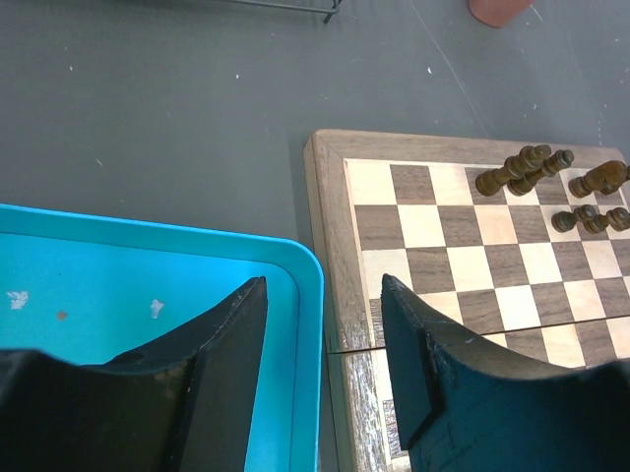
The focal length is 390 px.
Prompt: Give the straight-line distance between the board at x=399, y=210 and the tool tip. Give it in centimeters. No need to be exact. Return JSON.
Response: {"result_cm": 12}

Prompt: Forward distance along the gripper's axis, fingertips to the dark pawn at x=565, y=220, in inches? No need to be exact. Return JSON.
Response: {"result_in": 4}

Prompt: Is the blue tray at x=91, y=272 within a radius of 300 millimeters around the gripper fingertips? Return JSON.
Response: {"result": true}

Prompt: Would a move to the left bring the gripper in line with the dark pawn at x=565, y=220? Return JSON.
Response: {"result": false}

